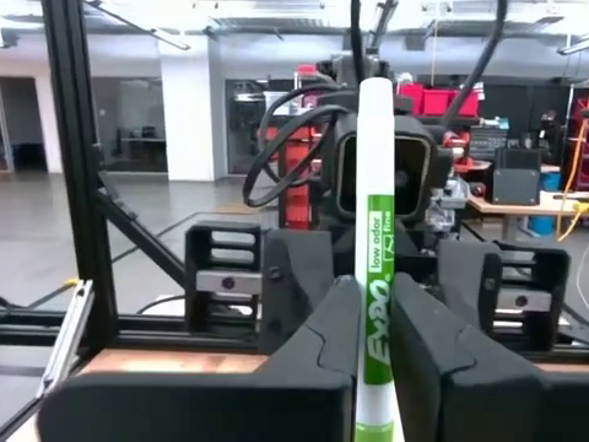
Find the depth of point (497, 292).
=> 17.3 centimeters.
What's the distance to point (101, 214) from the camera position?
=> 56.3 centimeters.
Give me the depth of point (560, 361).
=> 52.4 centimeters.
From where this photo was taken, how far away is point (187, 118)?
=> 547.8 centimeters.
